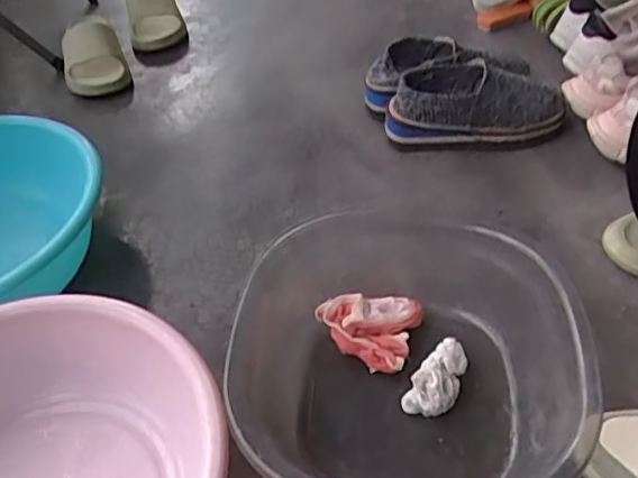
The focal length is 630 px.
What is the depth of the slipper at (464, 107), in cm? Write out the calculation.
Opposite edges: (386, 105), (564, 103)
Actual size across the view ≈ 24.7 cm
Size in pixels = √((564 - 386)² + (105 - 103)²) = 178 px
Depth = focal length · actual size / size in pixels = 630 · 24.7 / 178 = 87.4 cm
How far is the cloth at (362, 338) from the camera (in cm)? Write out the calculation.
Opposite edges: (314, 314), (423, 314)
Actual size across the view ≈ 11.1 cm
Size in pixels = 423 - 314 = 109 px
Depth = focal length · actual size / size in pixels = 630 · 11.1 / 109 = 64.2 cm
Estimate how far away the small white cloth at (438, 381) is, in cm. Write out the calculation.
Opposite edges: (451, 336), (414, 415)
Actual size across the view ≈ 8.2 cm
Size in pixels = √((451 - 414)² + (415 - 336)²) = 87 px
Depth = focal length · actual size / size in pixels = 630 · 8.2 / 87 = 59.4 cm
